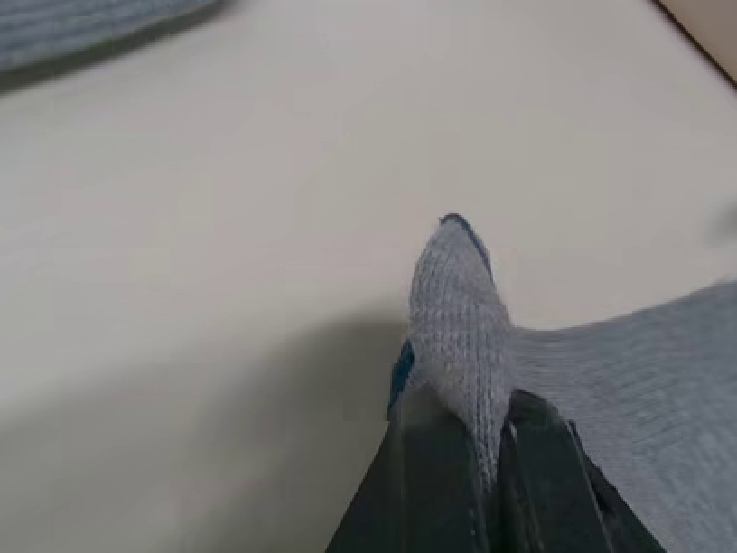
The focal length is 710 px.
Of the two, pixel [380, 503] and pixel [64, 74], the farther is pixel [64, 74].
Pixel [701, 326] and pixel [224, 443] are 5 inches apart.
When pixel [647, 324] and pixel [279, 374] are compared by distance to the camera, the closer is pixel [279, 374].
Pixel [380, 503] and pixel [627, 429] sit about 3 inches from each other.
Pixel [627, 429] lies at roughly 5 inches from the camera.
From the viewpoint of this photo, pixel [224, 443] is 5 inches away.
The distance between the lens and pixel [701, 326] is 7 inches.
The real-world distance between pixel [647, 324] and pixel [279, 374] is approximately 3 inches.
